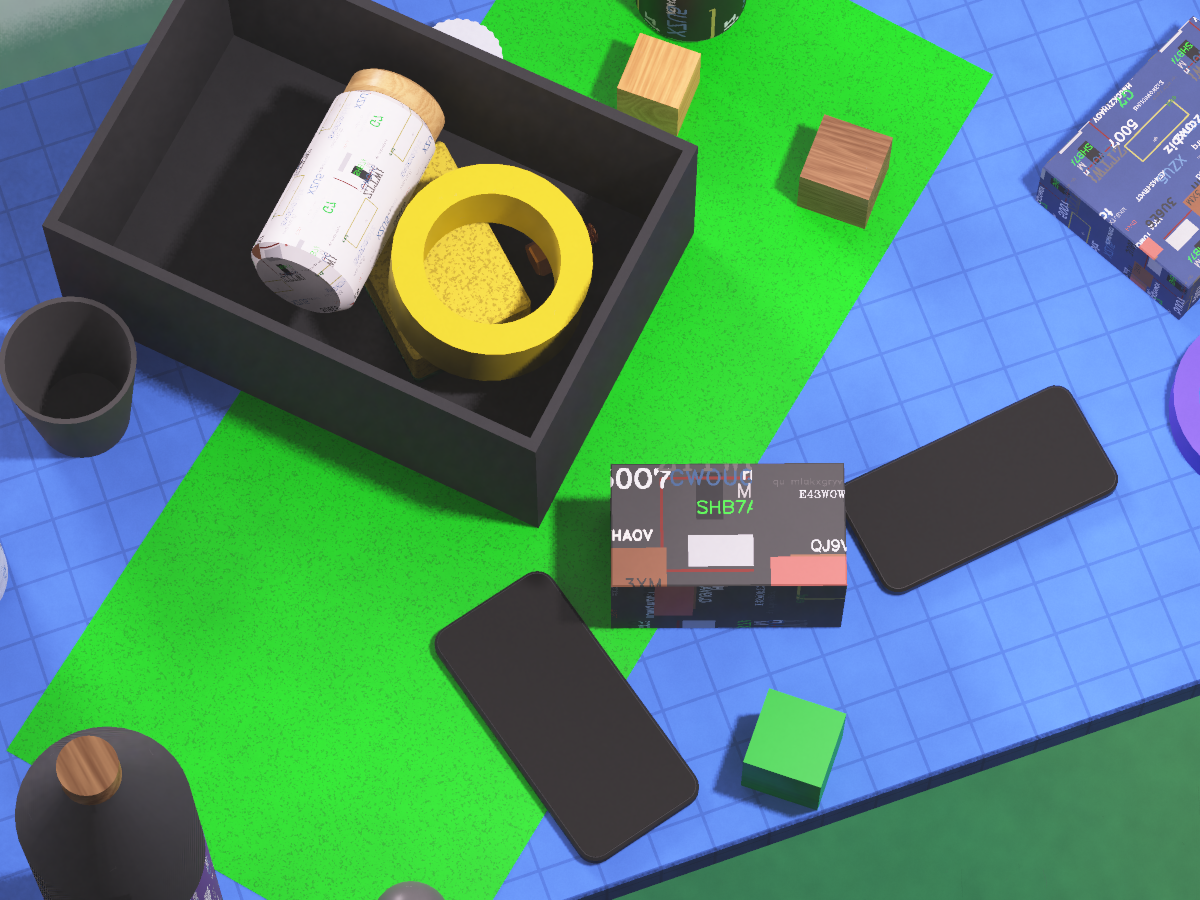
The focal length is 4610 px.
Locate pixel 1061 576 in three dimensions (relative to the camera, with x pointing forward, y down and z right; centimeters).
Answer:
(256.3, 7.0, 25.7)

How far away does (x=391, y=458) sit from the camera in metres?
2.58

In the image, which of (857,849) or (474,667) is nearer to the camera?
(474,667)

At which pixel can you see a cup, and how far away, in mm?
(71, 373), 2600 mm

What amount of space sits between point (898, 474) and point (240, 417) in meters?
0.37

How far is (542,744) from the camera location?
2520 millimetres

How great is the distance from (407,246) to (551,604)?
0.699ft

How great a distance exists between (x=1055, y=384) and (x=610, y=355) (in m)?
0.26

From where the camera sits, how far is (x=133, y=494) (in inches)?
101.59

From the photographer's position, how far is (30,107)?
2.66m

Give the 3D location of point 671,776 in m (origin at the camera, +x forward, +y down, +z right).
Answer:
(2.513, 0.178, 0.039)

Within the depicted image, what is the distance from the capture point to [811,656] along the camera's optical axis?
2547 millimetres

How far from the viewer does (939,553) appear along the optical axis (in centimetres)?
255.9

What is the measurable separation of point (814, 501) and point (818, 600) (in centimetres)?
5.4

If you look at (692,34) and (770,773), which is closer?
(770,773)

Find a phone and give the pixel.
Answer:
(977, 489)

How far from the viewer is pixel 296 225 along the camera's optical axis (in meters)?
2.52

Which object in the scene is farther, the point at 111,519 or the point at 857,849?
the point at 857,849

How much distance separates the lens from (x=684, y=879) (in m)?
3.36
